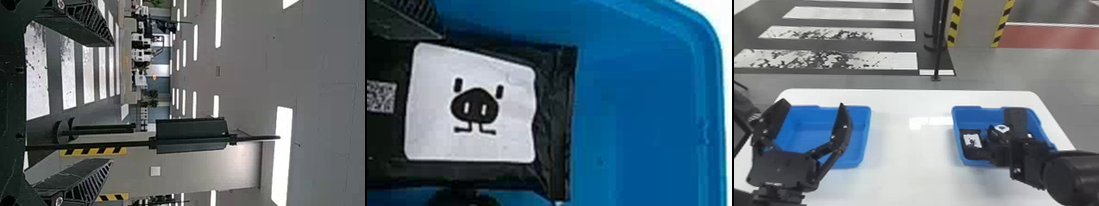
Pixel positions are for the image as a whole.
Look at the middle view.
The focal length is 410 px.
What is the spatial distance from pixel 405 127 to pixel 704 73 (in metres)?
0.168

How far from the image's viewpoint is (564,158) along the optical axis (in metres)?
0.232

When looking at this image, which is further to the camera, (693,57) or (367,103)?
(693,57)

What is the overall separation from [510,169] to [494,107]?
0.034 metres

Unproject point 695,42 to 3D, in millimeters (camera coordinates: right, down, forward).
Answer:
(88, -36, 239)

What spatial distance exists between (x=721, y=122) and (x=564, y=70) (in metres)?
0.098

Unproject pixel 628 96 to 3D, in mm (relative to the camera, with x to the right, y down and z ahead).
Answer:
(53, -4, 270)

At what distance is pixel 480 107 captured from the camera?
21.4cm

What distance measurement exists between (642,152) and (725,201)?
0.058 m

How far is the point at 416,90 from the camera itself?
0.650ft

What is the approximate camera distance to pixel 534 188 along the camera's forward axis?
0.743ft

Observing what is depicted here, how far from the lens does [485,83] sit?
0.709 ft

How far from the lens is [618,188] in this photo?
0.266 metres

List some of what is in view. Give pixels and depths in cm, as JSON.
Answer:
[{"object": "black packet", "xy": [429, 118], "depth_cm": 19.9}]

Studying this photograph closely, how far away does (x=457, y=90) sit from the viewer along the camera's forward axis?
208 mm

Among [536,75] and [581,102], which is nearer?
[536,75]

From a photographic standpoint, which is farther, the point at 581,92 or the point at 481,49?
the point at 581,92

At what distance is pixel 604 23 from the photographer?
230 mm
